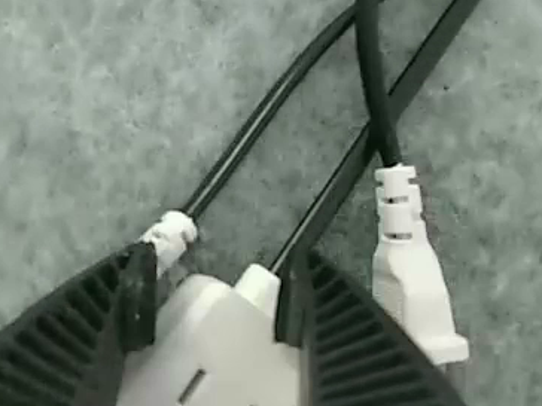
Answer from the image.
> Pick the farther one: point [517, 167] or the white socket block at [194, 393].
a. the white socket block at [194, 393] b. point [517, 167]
b
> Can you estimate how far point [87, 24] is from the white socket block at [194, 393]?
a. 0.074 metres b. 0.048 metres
a
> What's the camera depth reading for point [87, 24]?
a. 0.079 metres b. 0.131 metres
b
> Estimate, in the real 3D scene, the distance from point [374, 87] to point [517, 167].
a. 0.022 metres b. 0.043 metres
b
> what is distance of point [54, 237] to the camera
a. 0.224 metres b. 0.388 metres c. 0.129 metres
c
